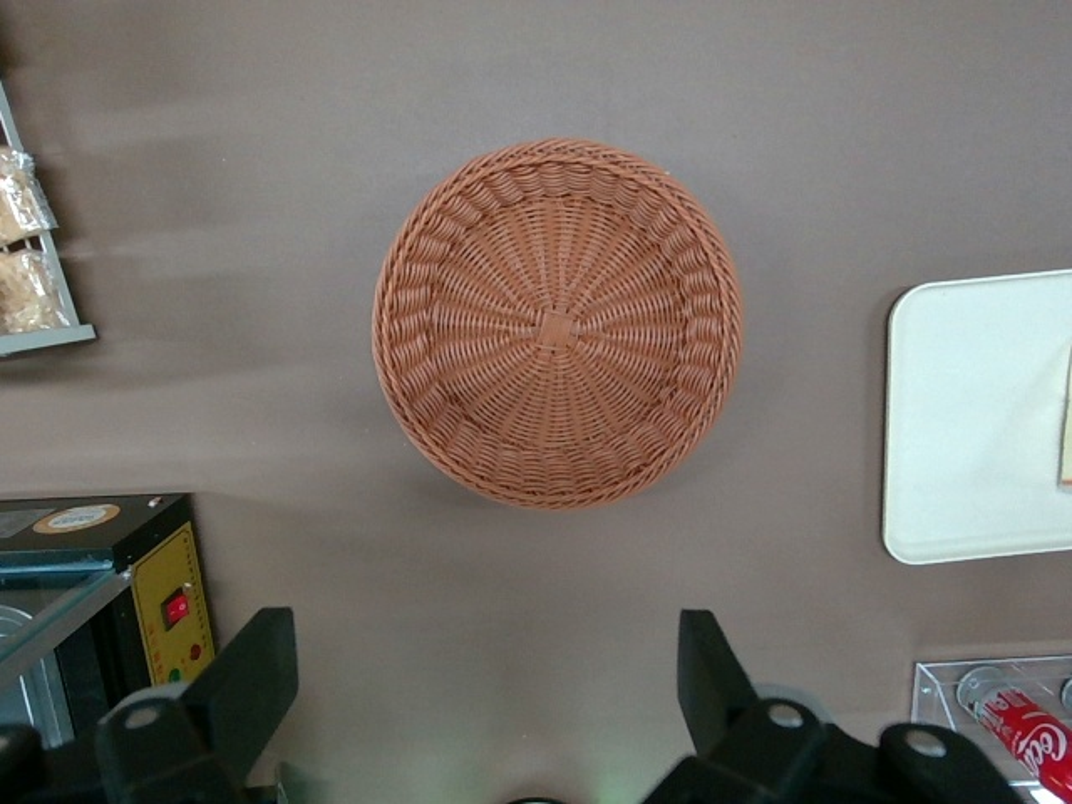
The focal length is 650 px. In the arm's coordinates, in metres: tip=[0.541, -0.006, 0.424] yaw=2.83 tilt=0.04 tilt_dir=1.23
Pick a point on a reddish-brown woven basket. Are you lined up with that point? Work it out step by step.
Reddish-brown woven basket: at (556, 319)
Spot straight below the gripper: (524, 375)
Gap right in the picture ≈ 0.028 m
Gap up in the picture ≈ 0.048 m
Picture right, in the arm's axes = (cos(yaw), sin(yaw)) = (cos(2.83), sin(2.83)) = (-0.952, 0.307)
Picture up, in the arm's axes = (-sin(yaw), cos(yaw)) = (-0.307, -0.952)
Move = gap right × picture right + gap up × picture up = 0.028 × (-0.952, 0.307) + 0.048 × (-0.307, -0.952) = (-0.041, -0.037) m
Target = tip + move = (0.541, -0.006) + (-0.041, -0.037) = (0.500, -0.043) m
Distance to move = √((-0.041)² + (-0.037)²) = 0.055 m
Lined up (within 0.02 m)? 0.055 ≥ 0.02, so no
